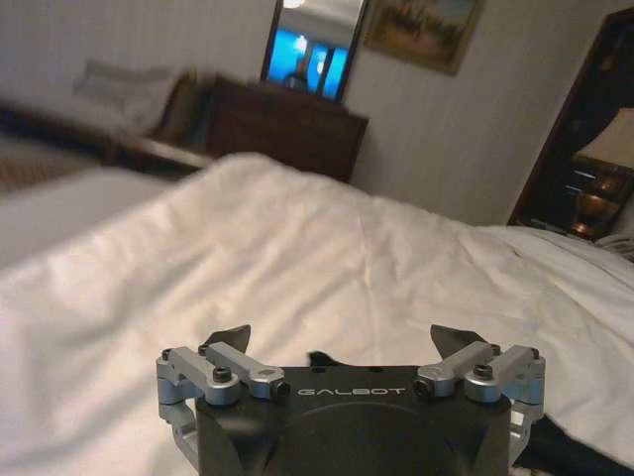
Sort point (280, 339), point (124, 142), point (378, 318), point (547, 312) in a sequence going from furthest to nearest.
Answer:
1. point (124, 142)
2. point (547, 312)
3. point (378, 318)
4. point (280, 339)

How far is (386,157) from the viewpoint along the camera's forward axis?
11.084 ft

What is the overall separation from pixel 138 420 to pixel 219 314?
19.3 centimetres

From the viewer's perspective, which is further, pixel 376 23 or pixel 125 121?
pixel 376 23

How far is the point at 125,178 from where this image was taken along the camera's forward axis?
4.600 feet

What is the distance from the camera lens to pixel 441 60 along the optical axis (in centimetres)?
311.9

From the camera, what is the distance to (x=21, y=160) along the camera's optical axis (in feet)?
8.027

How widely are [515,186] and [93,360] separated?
3.677 metres

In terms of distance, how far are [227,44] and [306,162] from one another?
1.179 meters

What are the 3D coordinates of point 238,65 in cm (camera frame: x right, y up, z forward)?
(-65.4, 143.5, 315.3)

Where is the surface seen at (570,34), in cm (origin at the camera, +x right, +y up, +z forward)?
(195.9, 163.5, 304.0)

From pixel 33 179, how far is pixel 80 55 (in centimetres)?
151.0

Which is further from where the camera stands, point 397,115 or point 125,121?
point 397,115

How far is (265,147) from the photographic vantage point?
2903 mm

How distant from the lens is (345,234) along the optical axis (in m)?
0.937

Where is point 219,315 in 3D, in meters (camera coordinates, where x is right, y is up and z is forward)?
(-0.132, -0.095, 0.517)

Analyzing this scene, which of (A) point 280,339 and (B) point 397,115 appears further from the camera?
(B) point 397,115

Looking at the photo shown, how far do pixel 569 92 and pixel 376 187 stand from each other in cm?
172.1

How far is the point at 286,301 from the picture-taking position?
23.31 inches

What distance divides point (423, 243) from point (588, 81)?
114.83 inches

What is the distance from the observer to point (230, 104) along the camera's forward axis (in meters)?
2.808

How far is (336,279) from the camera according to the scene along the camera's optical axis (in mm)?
705

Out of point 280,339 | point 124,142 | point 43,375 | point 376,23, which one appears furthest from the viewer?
point 376,23
